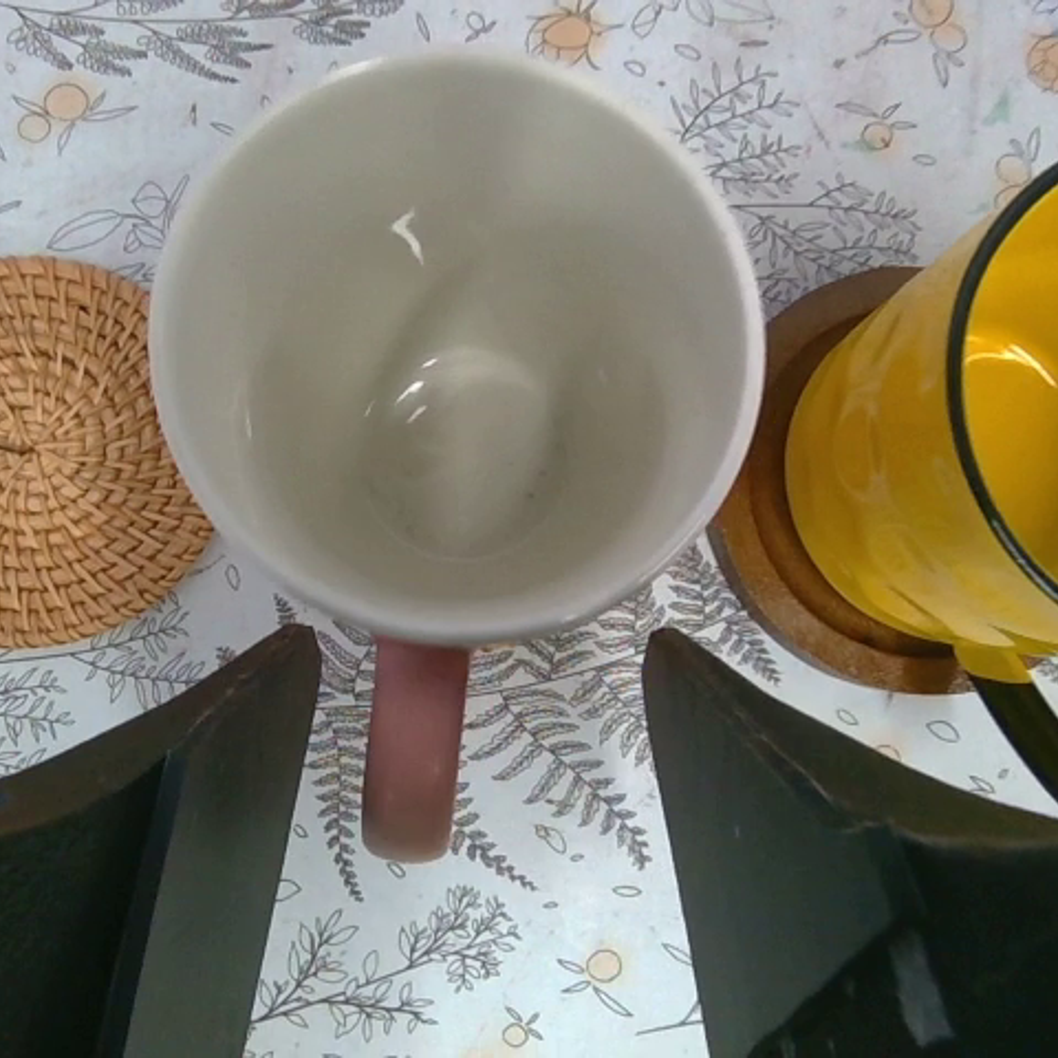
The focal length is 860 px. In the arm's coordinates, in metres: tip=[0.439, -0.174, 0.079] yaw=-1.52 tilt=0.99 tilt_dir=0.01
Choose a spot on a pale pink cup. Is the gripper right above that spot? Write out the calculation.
Pale pink cup: pixel (452, 243)
Going straight down, the gripper lands at: (477, 648)
Gap right in the picture ≈ -0.006 m
Gap up in the picture ≈ 0.067 m
Picture right, in the arm's axes = (cos(yaw), sin(yaw)) = (cos(-1.52), sin(-1.52)) = (0.051, -0.999)
Picture up, in the arm's axes = (-sin(yaw), cos(yaw)) = (0.999, 0.051)
Move = gap right · picture right + gap up · picture up = -0.006 · (0.051, -0.999) + 0.067 · (0.999, 0.051) = (0.067, 0.009) m
Goal = tip + move = (0.439, -0.174) + (0.067, 0.009) = (0.506, -0.165) m
Distance to move = √(0.067² + 0.009²) = 0.068 m
Lined up (within 0.02 m)? 0.068 ≥ 0.02, so no
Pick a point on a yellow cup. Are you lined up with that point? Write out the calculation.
Yellow cup: pixel (995, 439)
Going straight down, the gripper lands at: (477, 648)
Gap right in the picture ≈ 0.132 m
Gap up in the picture ≈ 0.051 m
Picture right, in the arm's axes = (cos(yaw), sin(yaw)) = (cos(-1.52), sin(-1.52)) = (0.051, -0.999)
Picture up, in the arm's axes = (-sin(yaw), cos(yaw)) = (0.999, 0.051)
Move = gap right · picture right + gap up · picture up = 0.132 · (0.051, -0.999) + 0.051 · (0.999, 0.051) = (0.058, -0.129) m
Goal = tip + move = (0.439, -0.174) + (0.058, -0.129) = (0.497, -0.303) m
Distance to move = √(0.058² + (-0.129)²) = 0.141 m
Lined up (within 0.02 m)? 0.141 ≥ 0.02, so no
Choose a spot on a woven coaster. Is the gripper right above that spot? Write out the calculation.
Woven coaster: pixel (16, 505)
Going straight down, the gripper lands at: (477, 648)
Gap right in the picture ≈ -0.112 m
Gap up in the picture ≈ 0.035 m
Picture right, in the arm's axes = (cos(yaw), sin(yaw)) = (cos(-1.52), sin(-1.52)) = (0.051, -0.999)
Picture up, in the arm's axes = (-sin(yaw), cos(yaw)) = (0.999, 0.051)
Move = gap right · picture right + gap up · picture up = -0.112 · (0.051, -0.999) + 0.035 · (0.999, 0.051) = (0.029, 0.114) m
Goal = tip + move = (0.439, -0.174) + (0.029, 0.114) = (0.468, -0.060) m
Distance to move = √(0.029² + 0.114²) = 0.118 m
Lined up (within 0.02 m)? 0.118 ≥ 0.02, so no
